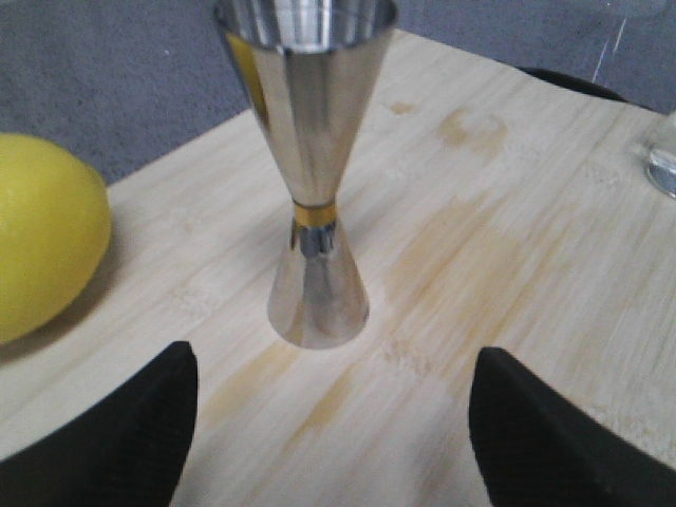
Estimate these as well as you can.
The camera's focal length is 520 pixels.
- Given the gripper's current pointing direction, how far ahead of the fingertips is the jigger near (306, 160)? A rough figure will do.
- About 5 centimetres, forward only.
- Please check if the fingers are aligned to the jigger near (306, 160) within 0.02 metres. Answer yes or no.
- No.
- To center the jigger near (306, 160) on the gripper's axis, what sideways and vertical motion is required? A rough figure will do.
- Move 1 centimetre left and 4 centimetres up.
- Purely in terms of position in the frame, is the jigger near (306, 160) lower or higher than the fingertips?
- The jigger near (306, 160) is higher in the frame.
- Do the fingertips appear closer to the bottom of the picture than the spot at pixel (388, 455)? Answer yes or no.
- No.
